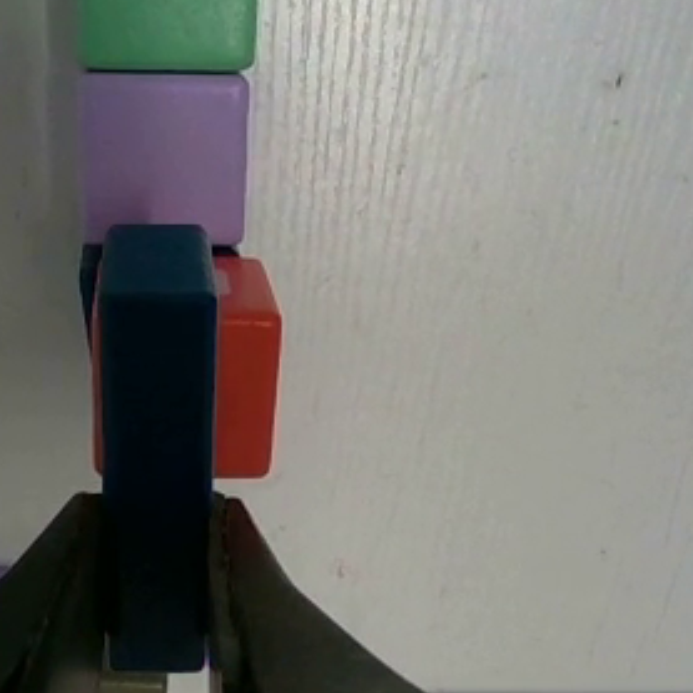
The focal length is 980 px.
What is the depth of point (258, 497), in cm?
23.6
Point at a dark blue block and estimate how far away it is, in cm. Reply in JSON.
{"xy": [155, 287], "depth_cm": 12.0}
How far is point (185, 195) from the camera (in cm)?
17.2
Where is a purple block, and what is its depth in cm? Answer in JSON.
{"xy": [165, 138], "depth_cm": 16.8}
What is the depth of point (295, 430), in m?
0.229
